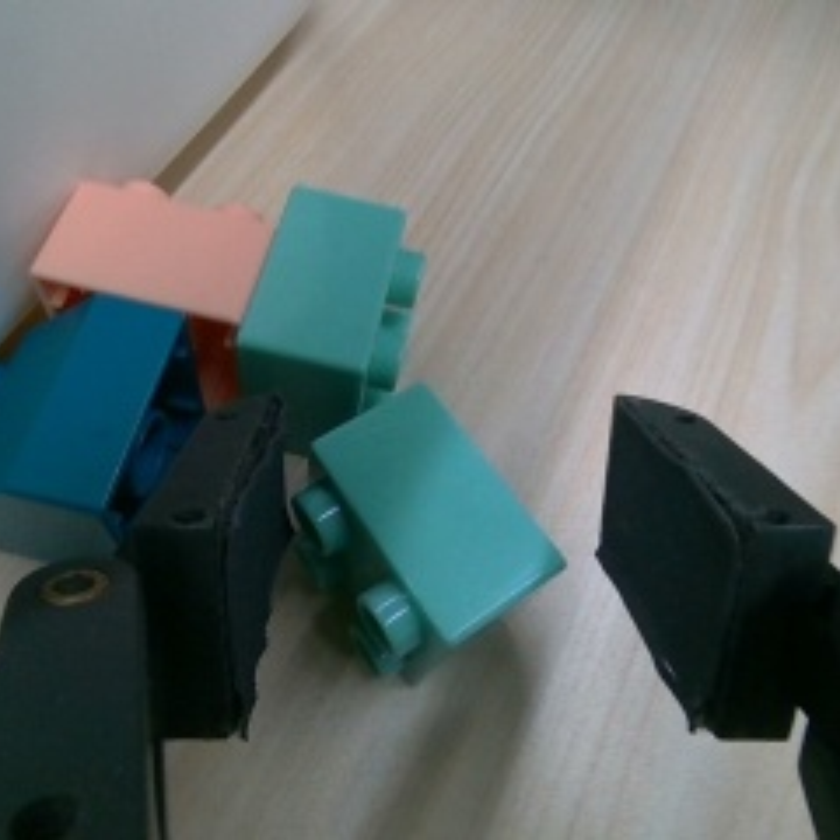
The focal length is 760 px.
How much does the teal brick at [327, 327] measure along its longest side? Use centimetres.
4.1 centimetres
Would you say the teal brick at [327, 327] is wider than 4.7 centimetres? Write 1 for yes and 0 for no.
0
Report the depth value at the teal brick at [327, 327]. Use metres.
0.109 metres
